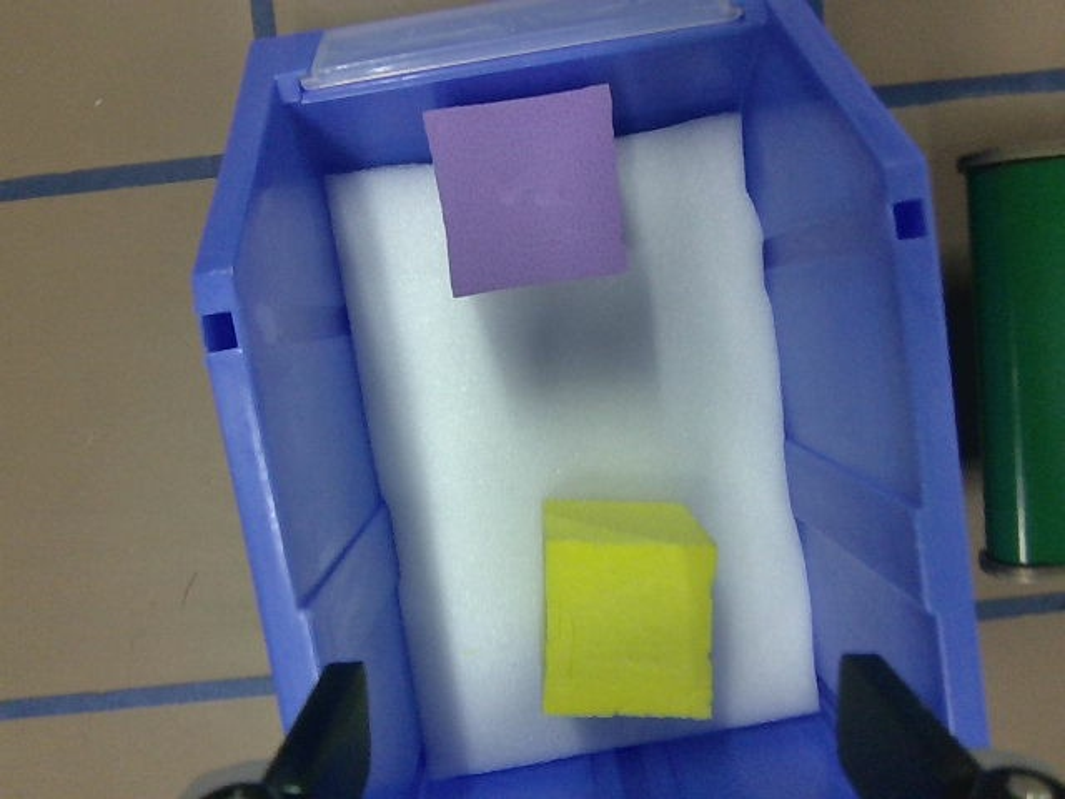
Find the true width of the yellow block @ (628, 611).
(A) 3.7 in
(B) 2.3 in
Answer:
(B) 2.3 in
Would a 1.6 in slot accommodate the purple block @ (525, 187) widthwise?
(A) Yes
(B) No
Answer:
(B) No
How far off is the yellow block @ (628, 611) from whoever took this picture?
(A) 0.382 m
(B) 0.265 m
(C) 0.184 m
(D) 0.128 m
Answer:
(B) 0.265 m
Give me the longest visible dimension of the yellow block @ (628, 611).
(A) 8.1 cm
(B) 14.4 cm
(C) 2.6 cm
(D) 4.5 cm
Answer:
(A) 8.1 cm
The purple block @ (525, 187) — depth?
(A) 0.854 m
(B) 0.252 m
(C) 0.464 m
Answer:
(B) 0.252 m
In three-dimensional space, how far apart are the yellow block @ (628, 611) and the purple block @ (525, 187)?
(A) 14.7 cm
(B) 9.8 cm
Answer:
(A) 14.7 cm
